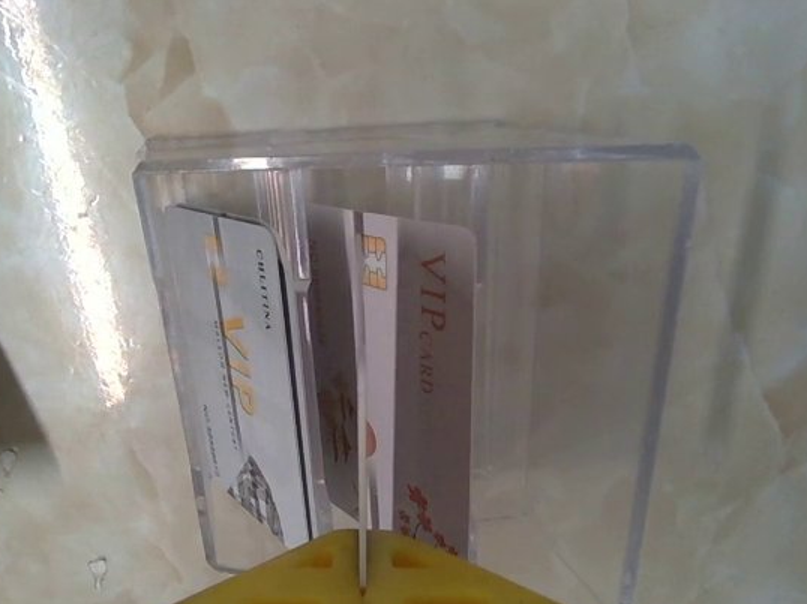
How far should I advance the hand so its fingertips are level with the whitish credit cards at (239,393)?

6.0 cm.

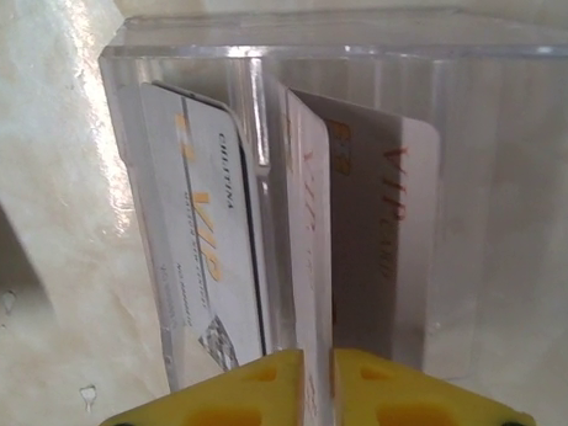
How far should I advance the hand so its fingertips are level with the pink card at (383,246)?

1.4 cm.

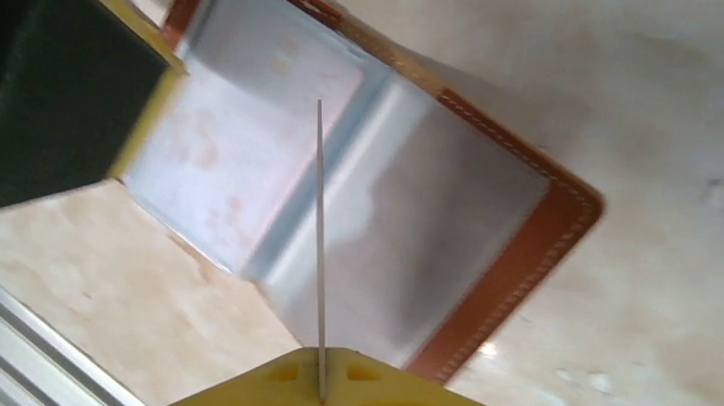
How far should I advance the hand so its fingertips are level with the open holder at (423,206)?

6.6 cm.

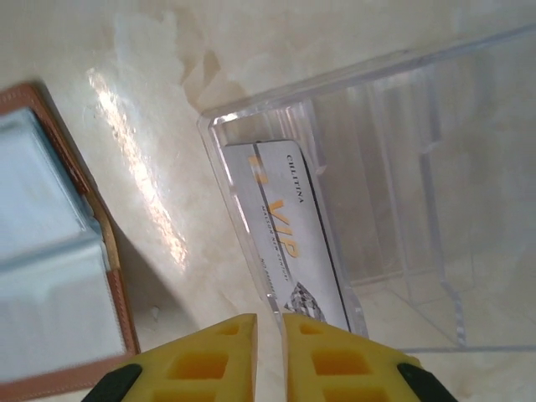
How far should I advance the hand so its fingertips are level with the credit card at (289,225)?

4.7 cm.

